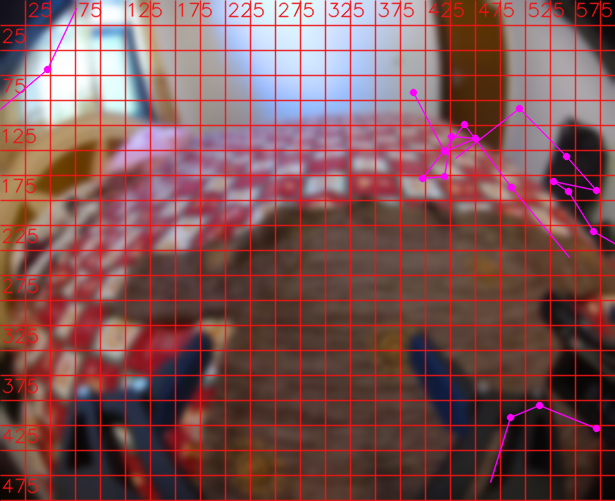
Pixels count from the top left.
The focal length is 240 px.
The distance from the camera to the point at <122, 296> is 27.6 centimetres.
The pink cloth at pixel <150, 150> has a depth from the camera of 91.8 centimetres.
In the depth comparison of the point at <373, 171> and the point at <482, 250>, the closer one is the point at <482, 250>.
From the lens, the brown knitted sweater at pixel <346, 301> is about 22.3 centimetres away.
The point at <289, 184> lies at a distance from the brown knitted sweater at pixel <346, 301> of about 30.7 centimetres.
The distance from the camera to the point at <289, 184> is 44.8 centimetres.
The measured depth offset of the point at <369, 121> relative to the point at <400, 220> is 52.1 centimetres.
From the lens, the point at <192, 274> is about 29.3 centimetres away.
